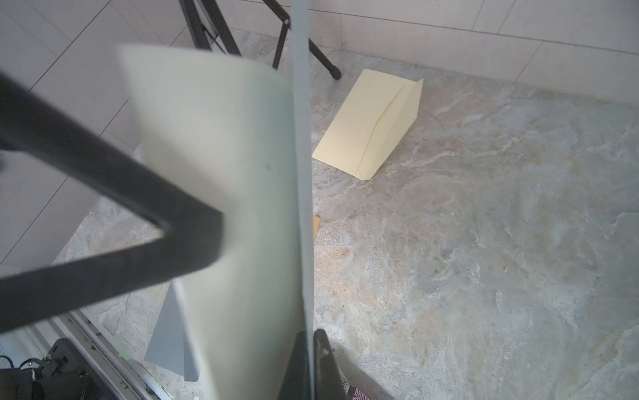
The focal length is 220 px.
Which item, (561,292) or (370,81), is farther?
(370,81)

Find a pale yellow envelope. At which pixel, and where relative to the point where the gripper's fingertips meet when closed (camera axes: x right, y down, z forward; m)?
(373,128), offset (0.123, -0.200, 0.335)

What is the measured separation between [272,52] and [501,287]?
25.41 inches

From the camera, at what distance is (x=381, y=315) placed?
1.086 feet

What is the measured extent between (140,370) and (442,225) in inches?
21.74

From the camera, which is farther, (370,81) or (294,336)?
(370,81)

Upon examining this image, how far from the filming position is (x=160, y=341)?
0.390m

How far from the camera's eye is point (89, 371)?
1.289 ft

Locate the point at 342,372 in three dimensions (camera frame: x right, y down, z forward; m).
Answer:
(0.048, 0.212, 0.318)

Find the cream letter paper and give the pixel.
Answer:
(224, 173)

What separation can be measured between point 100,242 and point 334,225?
516 mm

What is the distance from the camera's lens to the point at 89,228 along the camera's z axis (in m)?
0.514

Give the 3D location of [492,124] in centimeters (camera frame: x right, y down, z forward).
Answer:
(31.6, -14.1, 38.5)

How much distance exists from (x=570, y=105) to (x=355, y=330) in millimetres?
487

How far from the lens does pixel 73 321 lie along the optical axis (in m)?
0.442

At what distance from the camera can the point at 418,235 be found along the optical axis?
35.6 centimetres

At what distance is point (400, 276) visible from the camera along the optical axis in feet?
1.123

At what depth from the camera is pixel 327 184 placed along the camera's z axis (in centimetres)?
41.7

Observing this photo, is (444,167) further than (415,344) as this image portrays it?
Yes
